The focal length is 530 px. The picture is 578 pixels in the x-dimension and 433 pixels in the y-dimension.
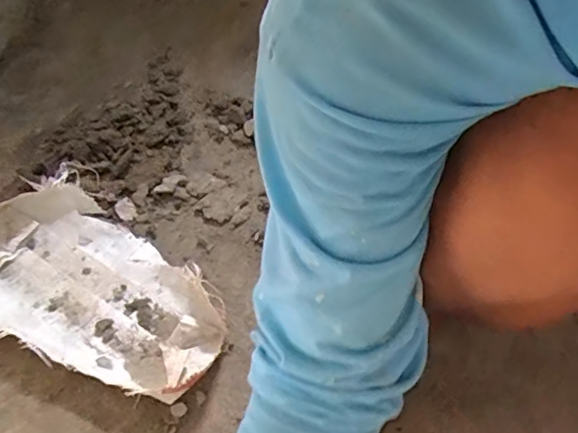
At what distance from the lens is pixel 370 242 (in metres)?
0.284

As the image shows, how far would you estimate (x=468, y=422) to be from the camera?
61.5 cm

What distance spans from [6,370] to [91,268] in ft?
0.523

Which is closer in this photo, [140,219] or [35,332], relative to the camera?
[35,332]

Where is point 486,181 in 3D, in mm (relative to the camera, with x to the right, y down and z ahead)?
(94, -17, 254)

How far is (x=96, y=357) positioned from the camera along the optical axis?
2.075ft

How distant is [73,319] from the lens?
26.18 inches

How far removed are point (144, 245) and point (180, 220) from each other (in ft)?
0.230

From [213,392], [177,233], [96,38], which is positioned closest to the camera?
[213,392]

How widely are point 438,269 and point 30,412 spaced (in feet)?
1.663

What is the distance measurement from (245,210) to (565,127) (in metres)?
0.597

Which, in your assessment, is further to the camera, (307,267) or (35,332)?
(35,332)

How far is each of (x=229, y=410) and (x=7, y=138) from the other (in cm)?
59.2

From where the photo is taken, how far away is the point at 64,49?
1.093 m

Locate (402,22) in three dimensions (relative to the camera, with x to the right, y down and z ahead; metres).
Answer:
(0.045, -0.077, 0.208)

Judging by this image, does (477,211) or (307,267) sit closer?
(477,211)

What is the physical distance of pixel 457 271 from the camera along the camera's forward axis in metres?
0.291

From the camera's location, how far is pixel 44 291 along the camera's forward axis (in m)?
0.686

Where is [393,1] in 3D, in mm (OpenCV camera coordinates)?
(41, -84, 204)

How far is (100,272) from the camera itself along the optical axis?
27.93 inches

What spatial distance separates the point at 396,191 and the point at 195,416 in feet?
1.447

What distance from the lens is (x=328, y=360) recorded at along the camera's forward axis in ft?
1.078

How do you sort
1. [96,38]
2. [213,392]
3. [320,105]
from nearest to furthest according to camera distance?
[320,105] → [213,392] → [96,38]
